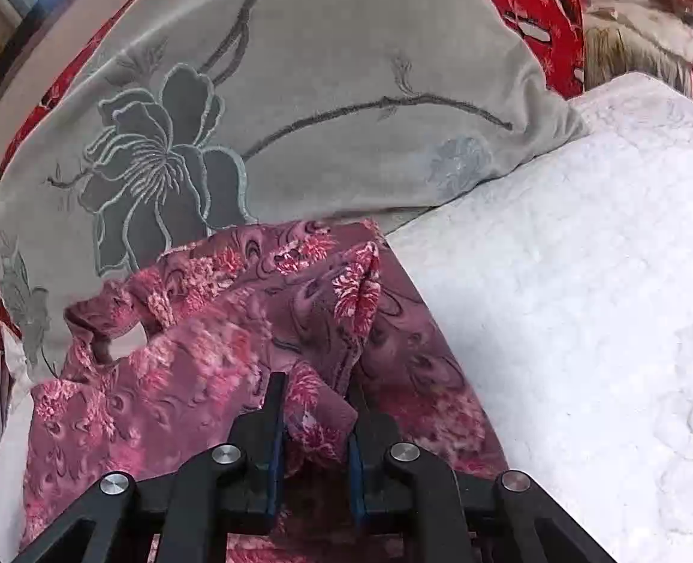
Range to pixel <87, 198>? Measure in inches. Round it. About 10 in.
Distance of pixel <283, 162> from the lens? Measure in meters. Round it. About 0.22 m.
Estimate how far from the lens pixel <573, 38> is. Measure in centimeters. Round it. About 26 cm.
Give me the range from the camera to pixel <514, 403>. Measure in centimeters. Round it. About 14 cm.
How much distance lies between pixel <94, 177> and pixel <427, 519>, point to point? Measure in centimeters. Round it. About 31 cm.
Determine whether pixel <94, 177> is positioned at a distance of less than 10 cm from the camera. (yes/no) No.
